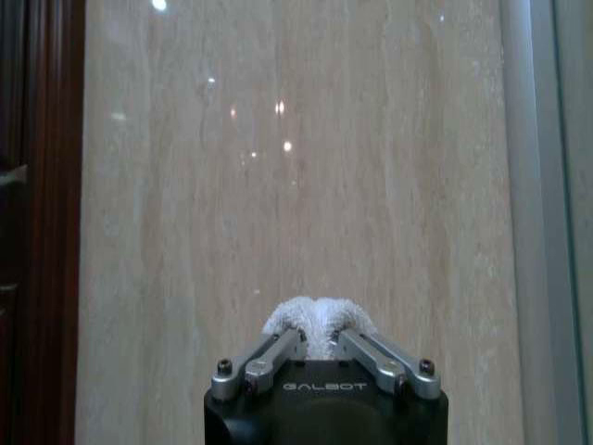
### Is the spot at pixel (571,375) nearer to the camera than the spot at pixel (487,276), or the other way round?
The spot at pixel (571,375).

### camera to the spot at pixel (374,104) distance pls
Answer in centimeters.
34.3 centimetres.

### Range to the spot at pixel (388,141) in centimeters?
33.9 centimetres.

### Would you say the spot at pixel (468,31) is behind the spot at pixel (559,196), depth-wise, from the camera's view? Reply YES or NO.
YES.

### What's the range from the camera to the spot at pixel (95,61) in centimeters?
37.6 centimetres.

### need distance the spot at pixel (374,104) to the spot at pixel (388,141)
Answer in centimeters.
3.6 centimetres.

